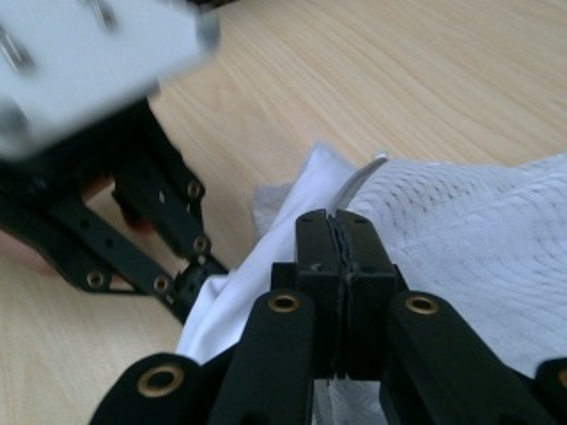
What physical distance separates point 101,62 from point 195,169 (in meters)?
0.171

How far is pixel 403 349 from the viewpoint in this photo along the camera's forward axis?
0.204ft

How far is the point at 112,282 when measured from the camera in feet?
0.467

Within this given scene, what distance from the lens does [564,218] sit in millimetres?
203

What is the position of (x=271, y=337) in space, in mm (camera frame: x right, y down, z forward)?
(-2, 20, 61)

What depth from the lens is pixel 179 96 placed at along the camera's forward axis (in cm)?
29.5

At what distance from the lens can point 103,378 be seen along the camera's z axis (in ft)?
0.639

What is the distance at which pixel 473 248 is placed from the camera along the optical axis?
203 millimetres

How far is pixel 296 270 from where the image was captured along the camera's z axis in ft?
0.263

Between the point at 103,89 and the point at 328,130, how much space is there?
191 mm

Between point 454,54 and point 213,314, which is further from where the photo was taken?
point 454,54

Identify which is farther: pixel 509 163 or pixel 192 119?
pixel 192 119

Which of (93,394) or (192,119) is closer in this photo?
(93,394)

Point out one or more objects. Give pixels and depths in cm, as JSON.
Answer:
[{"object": "cloth", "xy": [537, 257], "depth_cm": 20.2}]

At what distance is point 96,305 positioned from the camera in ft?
0.706

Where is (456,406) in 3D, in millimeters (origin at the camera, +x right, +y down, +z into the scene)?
(22, 24, 47)

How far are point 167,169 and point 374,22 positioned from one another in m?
0.252

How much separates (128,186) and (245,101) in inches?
6.15
